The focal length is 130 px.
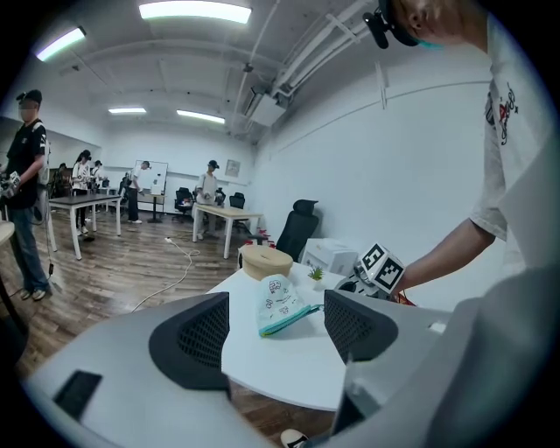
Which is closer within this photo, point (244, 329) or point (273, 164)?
point (244, 329)

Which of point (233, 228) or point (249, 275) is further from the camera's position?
point (233, 228)

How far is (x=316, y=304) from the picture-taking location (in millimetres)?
411

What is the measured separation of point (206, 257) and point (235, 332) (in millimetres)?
2119

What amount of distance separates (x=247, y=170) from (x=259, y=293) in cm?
510.4

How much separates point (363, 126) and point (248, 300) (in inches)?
61.44

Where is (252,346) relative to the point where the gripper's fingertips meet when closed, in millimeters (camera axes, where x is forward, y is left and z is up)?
(117, 66, -217)

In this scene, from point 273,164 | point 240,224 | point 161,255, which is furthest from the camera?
point 240,224

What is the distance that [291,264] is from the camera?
0.518 metres

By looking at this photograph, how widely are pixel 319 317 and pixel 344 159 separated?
4.393ft

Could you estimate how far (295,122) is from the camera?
7.042 ft

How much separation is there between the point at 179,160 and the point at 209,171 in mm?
2373

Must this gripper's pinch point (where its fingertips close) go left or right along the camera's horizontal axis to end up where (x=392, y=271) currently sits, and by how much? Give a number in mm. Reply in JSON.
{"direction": "right", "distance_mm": 213}

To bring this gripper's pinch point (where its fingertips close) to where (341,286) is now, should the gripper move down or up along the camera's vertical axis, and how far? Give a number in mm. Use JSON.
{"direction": "down", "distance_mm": 105}

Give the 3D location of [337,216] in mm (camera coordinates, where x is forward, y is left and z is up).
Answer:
(1193, -554, 78)

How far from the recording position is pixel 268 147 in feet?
11.119

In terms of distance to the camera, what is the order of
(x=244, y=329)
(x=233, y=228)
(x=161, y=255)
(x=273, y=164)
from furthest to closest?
(x=233, y=228)
(x=273, y=164)
(x=161, y=255)
(x=244, y=329)

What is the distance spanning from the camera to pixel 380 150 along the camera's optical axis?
82.2cm

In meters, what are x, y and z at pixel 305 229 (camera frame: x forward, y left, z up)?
(1.273, -0.262, -0.049)

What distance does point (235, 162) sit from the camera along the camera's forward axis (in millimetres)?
4518

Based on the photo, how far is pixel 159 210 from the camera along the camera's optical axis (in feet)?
12.117

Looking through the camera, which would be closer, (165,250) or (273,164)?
(165,250)

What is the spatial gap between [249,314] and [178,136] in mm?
5633

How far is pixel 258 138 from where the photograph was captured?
4.260 metres

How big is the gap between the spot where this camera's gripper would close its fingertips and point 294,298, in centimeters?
31.2

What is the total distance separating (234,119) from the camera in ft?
10.240

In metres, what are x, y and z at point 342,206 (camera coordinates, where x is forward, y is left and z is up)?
(1.151, -0.590, 0.173)
